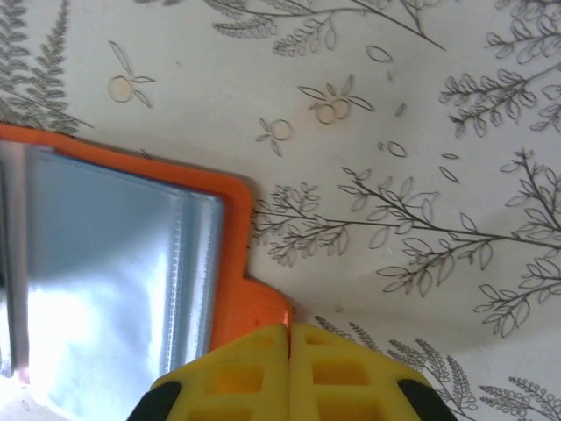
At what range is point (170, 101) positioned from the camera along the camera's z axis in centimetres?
10.0

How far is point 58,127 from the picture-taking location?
4.43 inches

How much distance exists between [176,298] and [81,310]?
0.041m

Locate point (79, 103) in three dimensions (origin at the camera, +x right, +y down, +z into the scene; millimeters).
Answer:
(-65, -34, 109)

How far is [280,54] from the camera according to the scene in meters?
0.089

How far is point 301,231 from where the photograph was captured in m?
0.098

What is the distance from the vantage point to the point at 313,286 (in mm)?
101

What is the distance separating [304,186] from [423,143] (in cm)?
3.2

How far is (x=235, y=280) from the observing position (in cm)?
10.5

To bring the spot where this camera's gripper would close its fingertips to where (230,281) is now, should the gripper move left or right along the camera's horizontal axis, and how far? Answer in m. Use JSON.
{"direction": "left", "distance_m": 0.017}

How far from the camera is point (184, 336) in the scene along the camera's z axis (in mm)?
111

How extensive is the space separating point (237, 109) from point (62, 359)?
117mm

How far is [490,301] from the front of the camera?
0.291 feet

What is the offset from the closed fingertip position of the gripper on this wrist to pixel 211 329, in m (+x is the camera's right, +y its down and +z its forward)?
(-0.024, 0.003, 0.017)

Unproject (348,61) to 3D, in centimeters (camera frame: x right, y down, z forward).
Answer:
(1.6, -3.7, 8.5)

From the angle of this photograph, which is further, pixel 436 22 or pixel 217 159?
pixel 217 159

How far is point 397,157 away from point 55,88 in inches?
4.27

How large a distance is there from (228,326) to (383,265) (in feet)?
0.171

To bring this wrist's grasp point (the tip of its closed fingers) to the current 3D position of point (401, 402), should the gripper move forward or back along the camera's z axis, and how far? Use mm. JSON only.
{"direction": "back", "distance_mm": 37}

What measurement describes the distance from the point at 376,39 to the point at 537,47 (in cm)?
3.5

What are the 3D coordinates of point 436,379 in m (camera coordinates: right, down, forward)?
(0.044, 0.048, 0.097)

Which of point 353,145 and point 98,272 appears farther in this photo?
point 98,272

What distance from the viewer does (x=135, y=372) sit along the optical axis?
120 mm

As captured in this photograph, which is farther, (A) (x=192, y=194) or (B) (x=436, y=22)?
(A) (x=192, y=194)

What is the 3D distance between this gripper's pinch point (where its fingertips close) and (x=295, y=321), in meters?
0.012
